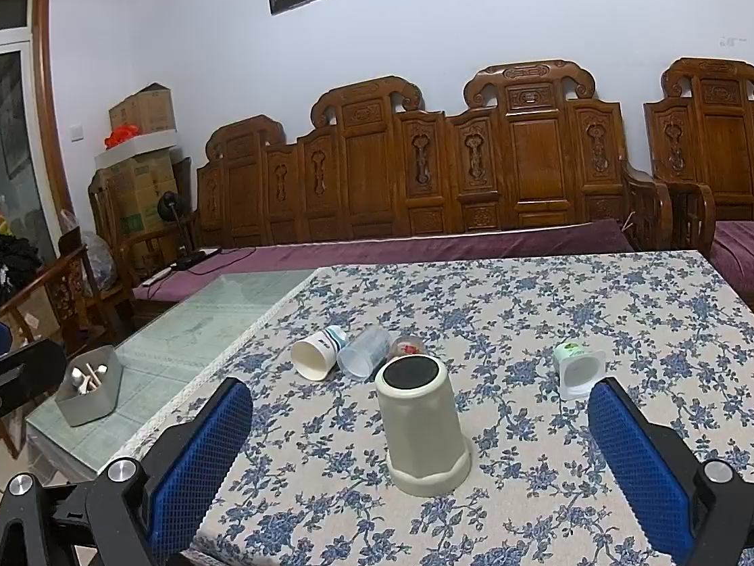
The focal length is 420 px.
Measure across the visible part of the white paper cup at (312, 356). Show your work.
Physical size ≈ 10.0 cm
Edges: (300, 374), (335, 325)
Size in the image = sqrt((335 - 300)^2 + (374 - 325)^2) = 60 px
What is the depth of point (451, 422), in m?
0.383
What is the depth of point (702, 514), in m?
0.056
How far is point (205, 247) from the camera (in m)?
2.087
